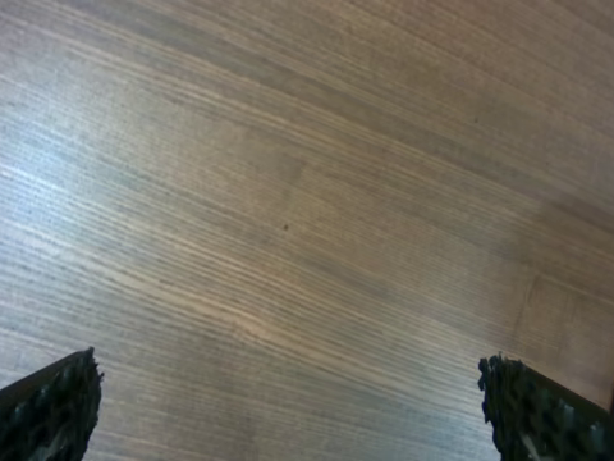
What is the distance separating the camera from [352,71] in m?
0.24

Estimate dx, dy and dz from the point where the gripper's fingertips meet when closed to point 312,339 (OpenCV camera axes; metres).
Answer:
(0.005, 0.024, 0.125)

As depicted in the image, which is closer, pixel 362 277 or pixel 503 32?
pixel 362 277

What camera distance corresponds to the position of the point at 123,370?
0.637 ft

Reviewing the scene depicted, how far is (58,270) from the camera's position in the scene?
190mm

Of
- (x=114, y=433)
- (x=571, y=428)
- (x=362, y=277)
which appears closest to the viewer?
(x=571, y=428)

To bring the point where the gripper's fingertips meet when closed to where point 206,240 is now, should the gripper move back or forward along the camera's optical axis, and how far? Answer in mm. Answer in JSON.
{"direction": "forward", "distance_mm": 114}

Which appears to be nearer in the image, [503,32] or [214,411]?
[214,411]

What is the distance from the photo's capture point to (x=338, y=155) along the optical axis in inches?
9.16

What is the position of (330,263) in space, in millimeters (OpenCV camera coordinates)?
(13, 18, 226)

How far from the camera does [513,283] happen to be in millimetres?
256

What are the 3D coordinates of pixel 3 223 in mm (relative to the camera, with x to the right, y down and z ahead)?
(-139, -3, 186)

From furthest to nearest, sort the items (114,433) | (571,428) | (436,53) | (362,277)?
(436,53) > (362,277) > (114,433) > (571,428)

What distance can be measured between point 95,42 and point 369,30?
15.0cm

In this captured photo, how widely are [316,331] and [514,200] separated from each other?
0.15 metres

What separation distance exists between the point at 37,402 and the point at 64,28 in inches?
7.69

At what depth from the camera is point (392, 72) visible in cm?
24.6

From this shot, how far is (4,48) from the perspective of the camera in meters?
0.19

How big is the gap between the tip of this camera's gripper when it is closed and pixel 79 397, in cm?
4.7

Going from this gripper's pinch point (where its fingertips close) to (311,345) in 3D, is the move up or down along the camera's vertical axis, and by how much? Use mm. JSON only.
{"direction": "down", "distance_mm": 26}

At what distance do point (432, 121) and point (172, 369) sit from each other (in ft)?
0.66

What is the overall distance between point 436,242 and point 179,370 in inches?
6.19

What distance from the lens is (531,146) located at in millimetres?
269

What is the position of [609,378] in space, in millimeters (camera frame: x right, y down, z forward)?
(197, 96, 270)

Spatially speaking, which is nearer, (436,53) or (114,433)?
(114,433)

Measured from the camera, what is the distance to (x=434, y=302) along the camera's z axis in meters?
0.24

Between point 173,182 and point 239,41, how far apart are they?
8.5 centimetres
